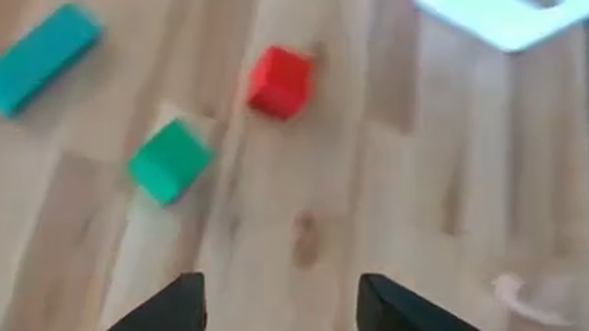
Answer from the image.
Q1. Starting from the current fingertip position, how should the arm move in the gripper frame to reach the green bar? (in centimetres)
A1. 12 centimeters left, then 3 centimeters up, then 21 centimeters forward

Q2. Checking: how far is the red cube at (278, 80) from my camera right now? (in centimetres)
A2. About 33 centimeters

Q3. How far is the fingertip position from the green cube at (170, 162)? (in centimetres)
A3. About 19 centimeters

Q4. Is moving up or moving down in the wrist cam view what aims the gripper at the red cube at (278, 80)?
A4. Up

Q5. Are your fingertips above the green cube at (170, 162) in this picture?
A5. No

